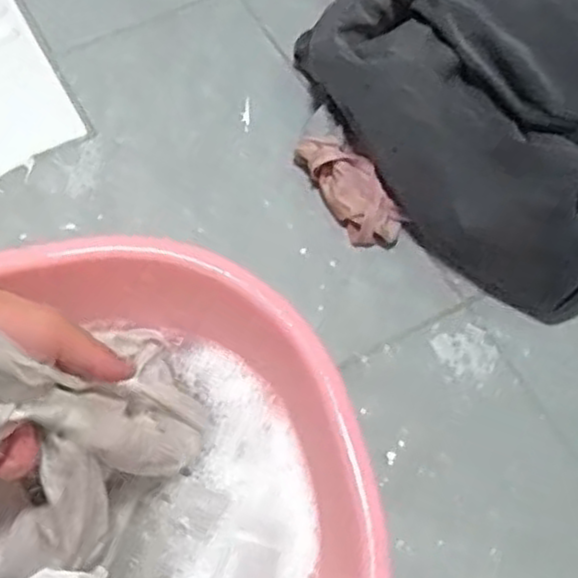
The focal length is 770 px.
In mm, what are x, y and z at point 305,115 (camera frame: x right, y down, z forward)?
(13, -164, 732)

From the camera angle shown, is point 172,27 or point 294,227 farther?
point 172,27

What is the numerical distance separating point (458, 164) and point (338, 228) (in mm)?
112

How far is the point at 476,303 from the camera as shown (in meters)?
0.655

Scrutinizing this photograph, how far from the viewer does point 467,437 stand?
0.604 meters

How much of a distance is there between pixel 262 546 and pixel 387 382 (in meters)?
0.193

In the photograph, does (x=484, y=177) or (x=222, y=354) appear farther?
(x=484, y=177)

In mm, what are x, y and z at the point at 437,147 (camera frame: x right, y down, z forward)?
(114, -111, 622)

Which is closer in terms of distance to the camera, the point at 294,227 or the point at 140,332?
the point at 140,332

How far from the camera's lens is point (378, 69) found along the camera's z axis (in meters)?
0.668

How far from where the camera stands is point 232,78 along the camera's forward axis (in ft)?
2.456

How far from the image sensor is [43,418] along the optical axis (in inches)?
15.45

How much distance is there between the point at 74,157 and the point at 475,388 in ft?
1.265

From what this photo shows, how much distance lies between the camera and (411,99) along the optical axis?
64.9cm

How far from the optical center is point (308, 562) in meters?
0.480

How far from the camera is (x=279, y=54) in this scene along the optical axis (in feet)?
2.499

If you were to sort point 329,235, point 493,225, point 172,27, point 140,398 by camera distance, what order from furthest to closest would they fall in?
point 172,27 → point 329,235 → point 493,225 → point 140,398

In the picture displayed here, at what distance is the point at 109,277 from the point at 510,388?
0.324 metres

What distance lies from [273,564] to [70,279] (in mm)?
230

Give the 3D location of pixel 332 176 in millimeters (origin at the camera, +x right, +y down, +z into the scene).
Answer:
(35, -97, 670)

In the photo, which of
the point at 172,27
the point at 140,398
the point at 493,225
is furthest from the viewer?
the point at 172,27

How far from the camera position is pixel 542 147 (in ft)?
2.165

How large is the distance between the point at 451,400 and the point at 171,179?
30.5 cm
